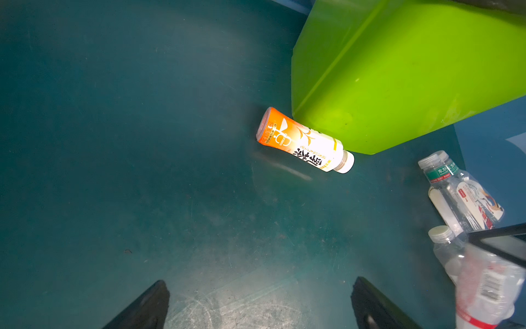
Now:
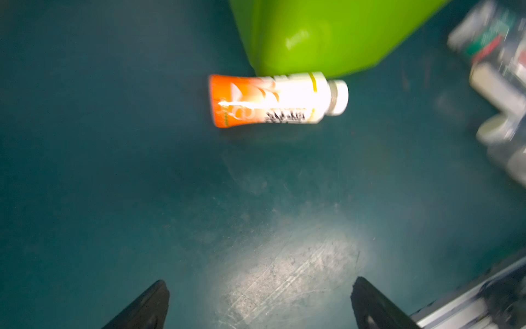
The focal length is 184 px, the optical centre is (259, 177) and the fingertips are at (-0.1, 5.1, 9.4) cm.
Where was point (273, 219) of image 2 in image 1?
[273, 230]
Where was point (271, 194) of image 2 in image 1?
[277, 209]
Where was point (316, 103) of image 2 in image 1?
[332, 158]
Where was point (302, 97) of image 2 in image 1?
[325, 149]
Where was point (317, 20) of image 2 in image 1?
[352, 107]
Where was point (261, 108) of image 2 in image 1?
[296, 143]
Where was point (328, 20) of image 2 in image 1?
[358, 111]
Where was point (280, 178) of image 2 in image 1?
[288, 201]
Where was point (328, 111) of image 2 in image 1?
[336, 169]
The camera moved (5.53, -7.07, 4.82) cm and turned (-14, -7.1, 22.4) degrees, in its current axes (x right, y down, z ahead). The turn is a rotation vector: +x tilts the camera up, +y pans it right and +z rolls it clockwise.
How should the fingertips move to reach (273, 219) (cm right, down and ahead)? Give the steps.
In image 1: (273, 230)
Lens distortion: small
Corrected for the turn = (273, 230) rotated by (14, 7.1, -22.4) degrees = (305, 172)
Disparity in y = 172 - 219 = -47 px
Pixels from centre = 172 - 177 = -5 px
Depth = (focal length * move down - pixels from centre * move ahead) / disparity = (184 * (-7.07) - (-5) * 4.82) / (-47) = (-1300.88 - (-24.1)) / (-47) = -1276.78 / (-47) = 27.2 cm
Right of the camera ≈ 2.1 cm
Down from the camera ≈ 5.8 cm
Offset = (right, down, depth) - fingertips = (2.1, 5.8, 27.2) - (-0.1, 5.1, 9.4) = (2.2, 0.7, 17.8) cm
Between the fingers? no
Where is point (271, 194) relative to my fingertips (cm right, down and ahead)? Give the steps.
In image 1: (277, 209)
Lens distortion: small
Corrected for the turn = (277, 209) rotated by (14, 7.1, -22.4) degrees = (302, 151)
Disparity in y = 151 - 194 = -43 px
Pixels from centre = 151 - 177 = -26 px
Depth = (focal length * move down - pixels from centre * move ahead) / disparity = (184 * (-7.07) - (-26) * 4.82) / (-43) = (-1300.88 - (-125.32)) / (-43) = -1175.56 / (-43) = 27.3 cm
Right of the camera ≈ 1.7 cm
Down from the camera ≈ 2.3 cm
Offset = (right, down, depth) - fingertips = (1.7, 2.3, 27.3) - (-0.1, 5.1, 9.4) = (1.8, -2.8, 17.9) cm
Between the fingers? no
